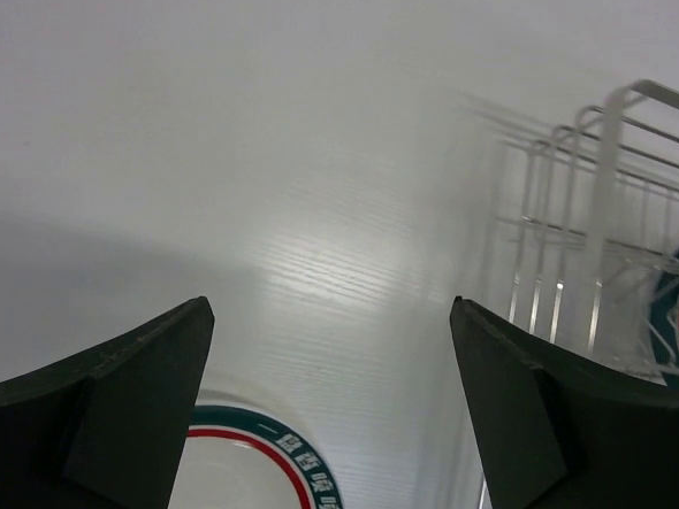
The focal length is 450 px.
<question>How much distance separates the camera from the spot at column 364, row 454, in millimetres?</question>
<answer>323 mm.</answer>
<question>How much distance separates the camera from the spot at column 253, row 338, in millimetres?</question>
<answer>297 mm.</answer>
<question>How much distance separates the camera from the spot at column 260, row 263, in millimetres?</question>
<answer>298 mm.</answer>
